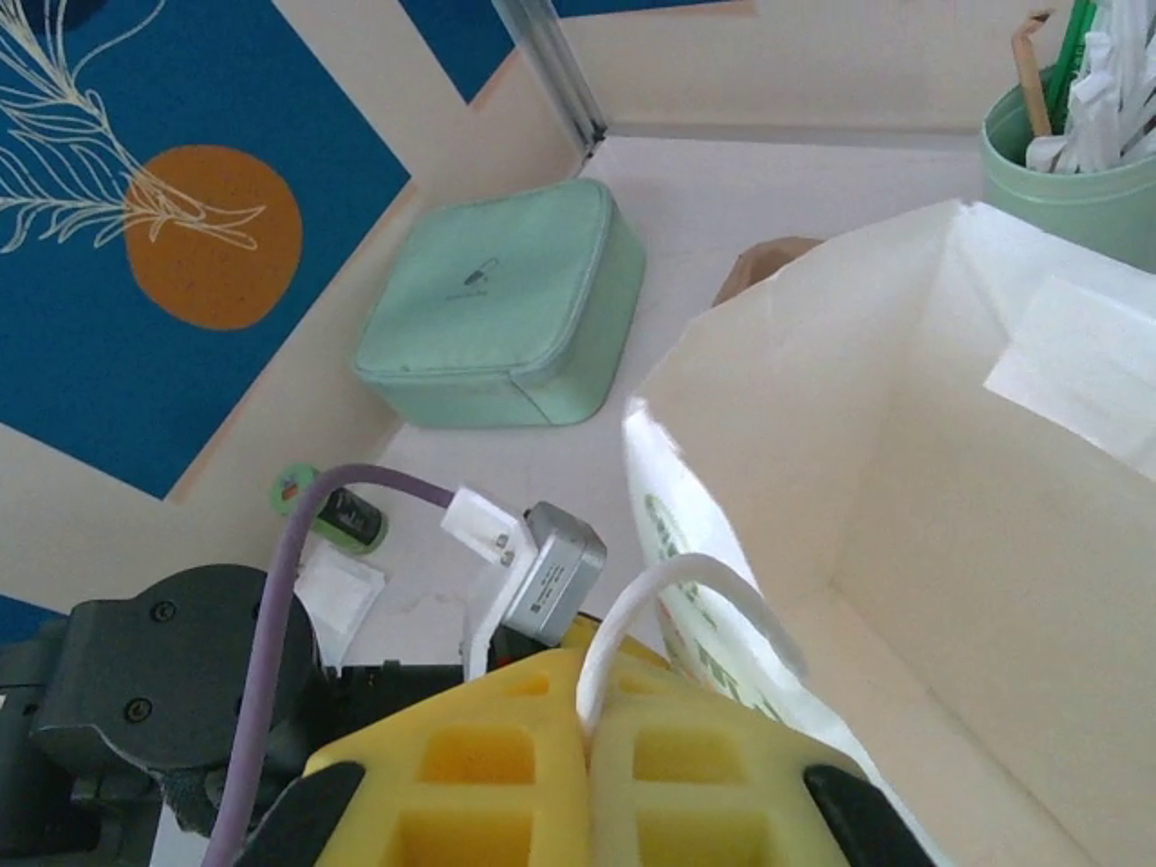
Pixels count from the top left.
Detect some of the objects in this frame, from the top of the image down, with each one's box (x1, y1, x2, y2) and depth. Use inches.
1. blue poster: [0, 0, 408, 497], 23.5 in
2. green pen: [1046, 0, 1096, 135], 16.2 in
3. wooden stick: [1012, 9, 1055, 137], 16.4 in
4. green cylindrical container: [983, 87, 1156, 273], 15.6 in
5. mint green zippered case: [354, 179, 645, 428], 25.0 in
6. green cylindrical container: [271, 464, 388, 555], 25.5 in

